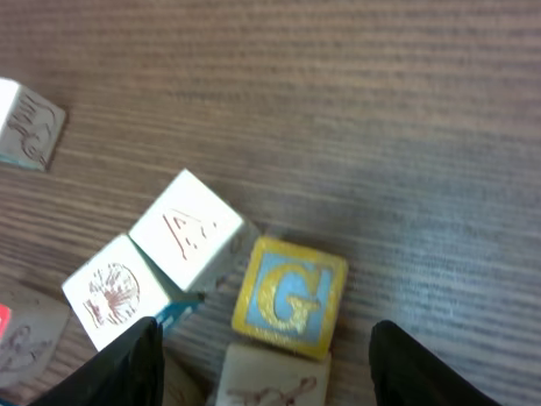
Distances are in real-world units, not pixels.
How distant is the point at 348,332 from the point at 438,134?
0.084 metres

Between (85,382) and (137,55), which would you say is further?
(137,55)

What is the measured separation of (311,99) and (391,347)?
0.112 m

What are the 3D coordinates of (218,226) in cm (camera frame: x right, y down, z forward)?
(-1.7, 0.8, 12.5)

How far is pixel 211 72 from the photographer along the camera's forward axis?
0.176m

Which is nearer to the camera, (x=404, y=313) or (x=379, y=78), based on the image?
(x=404, y=313)

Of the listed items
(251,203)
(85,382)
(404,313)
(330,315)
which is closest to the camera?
(85,382)

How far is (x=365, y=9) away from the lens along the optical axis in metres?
0.168

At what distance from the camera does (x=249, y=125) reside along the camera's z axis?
6.52 inches

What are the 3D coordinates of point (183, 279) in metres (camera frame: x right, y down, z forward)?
(-0.028, 0.025, 0.123)

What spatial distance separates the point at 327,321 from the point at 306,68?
11.0cm

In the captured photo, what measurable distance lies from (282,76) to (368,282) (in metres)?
0.096

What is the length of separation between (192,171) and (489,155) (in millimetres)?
120

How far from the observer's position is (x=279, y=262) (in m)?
0.117

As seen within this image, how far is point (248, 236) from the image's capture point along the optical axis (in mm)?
138

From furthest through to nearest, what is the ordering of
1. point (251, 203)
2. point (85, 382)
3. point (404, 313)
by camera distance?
point (251, 203) → point (404, 313) → point (85, 382)

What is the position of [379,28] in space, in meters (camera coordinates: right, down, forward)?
(0.048, -0.077, 0.164)

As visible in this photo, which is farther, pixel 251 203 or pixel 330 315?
pixel 251 203

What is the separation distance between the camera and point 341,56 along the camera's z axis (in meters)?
0.165

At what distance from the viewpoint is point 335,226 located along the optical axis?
0.484 ft

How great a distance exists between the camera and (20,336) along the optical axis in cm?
13.8

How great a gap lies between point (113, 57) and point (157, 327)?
0.500 ft

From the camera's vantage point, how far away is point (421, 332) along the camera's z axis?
133mm
